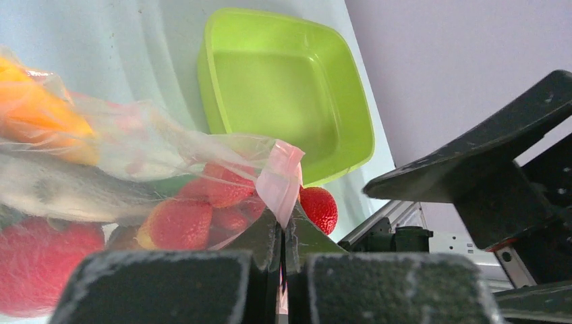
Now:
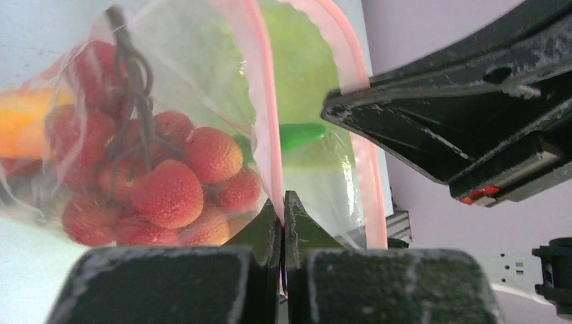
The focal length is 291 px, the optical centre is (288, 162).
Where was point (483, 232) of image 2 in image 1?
hidden
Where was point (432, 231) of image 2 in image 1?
hidden
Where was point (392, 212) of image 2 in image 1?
hidden
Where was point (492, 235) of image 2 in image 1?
hidden
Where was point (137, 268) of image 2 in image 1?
on the gripper
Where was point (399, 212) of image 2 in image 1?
hidden
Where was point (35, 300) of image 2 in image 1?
out of view
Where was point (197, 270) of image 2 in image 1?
on the gripper
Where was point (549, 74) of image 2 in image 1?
out of view
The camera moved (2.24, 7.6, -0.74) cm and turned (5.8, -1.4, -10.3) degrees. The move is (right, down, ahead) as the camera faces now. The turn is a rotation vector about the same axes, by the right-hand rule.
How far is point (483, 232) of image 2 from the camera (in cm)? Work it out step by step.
Match in image 1: hidden, so can't triangulate
Depth ≈ 71.8 cm
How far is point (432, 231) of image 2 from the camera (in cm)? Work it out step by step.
Match in image 1: hidden, so can't triangulate
Depth ≈ 80.9 cm
